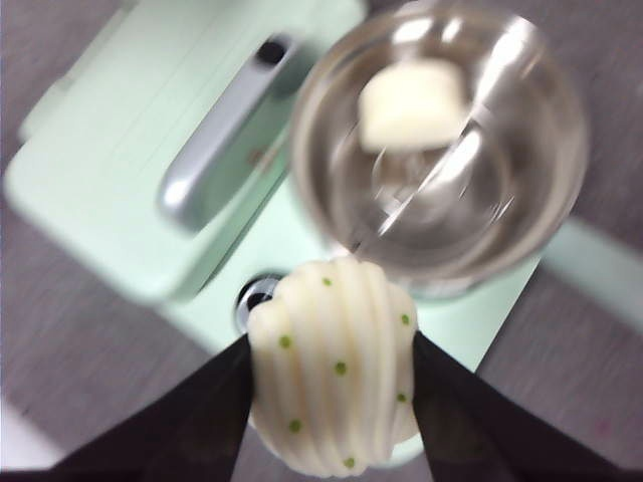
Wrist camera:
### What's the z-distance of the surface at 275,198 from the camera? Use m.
Depth: 0.331 m.

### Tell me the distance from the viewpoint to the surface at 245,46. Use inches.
Roughly 12.7 in from the viewpoint.

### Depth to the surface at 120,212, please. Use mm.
Its depth is about 305 mm.

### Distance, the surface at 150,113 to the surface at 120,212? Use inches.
My estimate is 2.9 in.

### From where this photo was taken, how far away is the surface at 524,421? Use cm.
Its depth is about 7.8 cm.

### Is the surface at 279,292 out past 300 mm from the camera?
No.

